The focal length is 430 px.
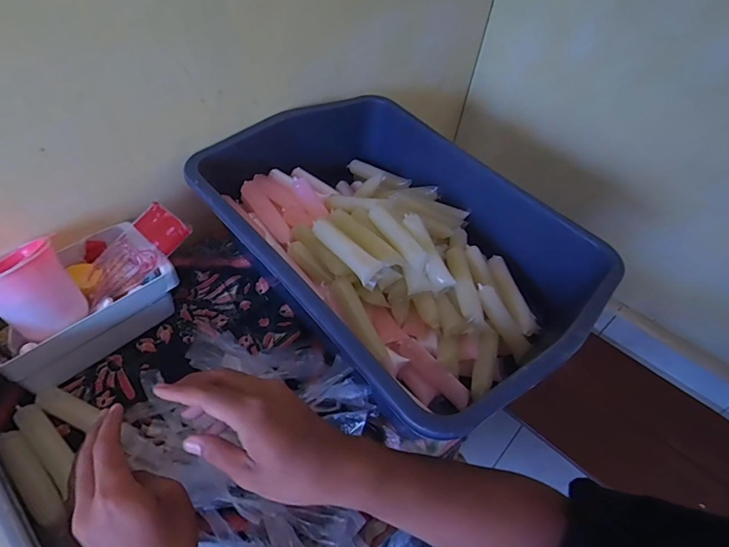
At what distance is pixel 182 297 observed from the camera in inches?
22.97

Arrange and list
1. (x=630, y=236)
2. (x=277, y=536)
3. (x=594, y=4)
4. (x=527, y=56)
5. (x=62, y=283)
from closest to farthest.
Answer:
(x=277, y=536)
(x=62, y=283)
(x=594, y=4)
(x=527, y=56)
(x=630, y=236)

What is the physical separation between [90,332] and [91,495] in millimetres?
221

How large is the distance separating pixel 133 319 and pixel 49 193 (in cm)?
16.5

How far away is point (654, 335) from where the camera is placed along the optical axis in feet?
3.398

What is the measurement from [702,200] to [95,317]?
39.61 inches

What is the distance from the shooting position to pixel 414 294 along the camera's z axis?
52.8 centimetres

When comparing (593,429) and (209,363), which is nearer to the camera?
(209,363)

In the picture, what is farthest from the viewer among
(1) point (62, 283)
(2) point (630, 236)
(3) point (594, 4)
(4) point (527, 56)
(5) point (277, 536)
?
(2) point (630, 236)

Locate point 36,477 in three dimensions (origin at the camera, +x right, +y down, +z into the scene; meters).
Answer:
(-0.320, 0.199, 0.416)

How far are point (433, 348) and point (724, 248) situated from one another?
76.0 cm

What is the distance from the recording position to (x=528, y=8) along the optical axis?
0.832 meters

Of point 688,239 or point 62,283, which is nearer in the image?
point 62,283

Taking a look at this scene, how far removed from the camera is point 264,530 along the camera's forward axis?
0.408 meters

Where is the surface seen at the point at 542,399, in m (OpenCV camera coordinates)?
(0.458, 0.324, 1.099)

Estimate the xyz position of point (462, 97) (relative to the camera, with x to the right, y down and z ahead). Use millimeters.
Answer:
(239, -428, 1035)

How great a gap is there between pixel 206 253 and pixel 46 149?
0.236 m

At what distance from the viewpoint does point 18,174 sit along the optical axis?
1.427 feet

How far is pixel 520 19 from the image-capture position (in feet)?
2.842

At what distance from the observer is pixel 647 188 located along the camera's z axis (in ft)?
2.748

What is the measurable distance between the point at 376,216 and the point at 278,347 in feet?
0.694

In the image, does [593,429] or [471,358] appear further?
[593,429]

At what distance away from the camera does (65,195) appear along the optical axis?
47.8 centimetres
